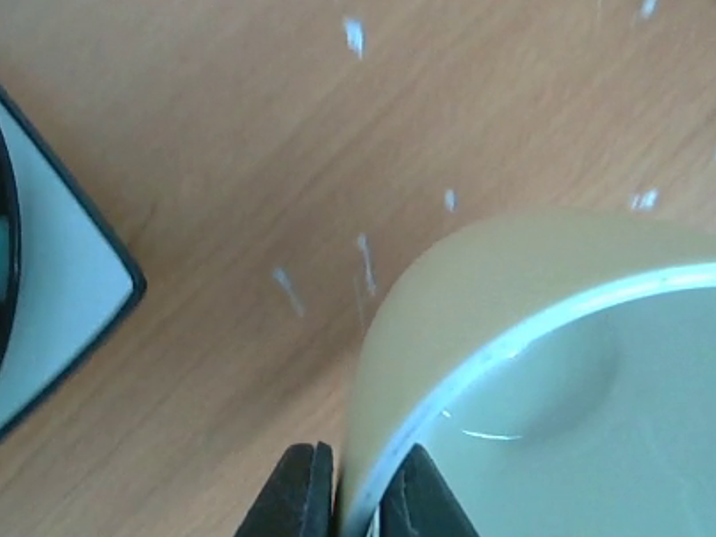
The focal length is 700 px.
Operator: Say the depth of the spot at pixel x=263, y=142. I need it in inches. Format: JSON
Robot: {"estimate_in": 10}
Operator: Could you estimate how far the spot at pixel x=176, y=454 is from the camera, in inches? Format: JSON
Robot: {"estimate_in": 10}
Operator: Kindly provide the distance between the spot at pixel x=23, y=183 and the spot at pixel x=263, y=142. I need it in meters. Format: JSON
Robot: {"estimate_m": 0.08}
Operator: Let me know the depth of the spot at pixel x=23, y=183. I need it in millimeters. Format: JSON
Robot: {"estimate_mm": 232}
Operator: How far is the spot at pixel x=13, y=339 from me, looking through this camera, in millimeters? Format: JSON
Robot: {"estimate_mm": 230}
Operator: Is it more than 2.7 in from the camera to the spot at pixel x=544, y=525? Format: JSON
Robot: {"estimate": true}
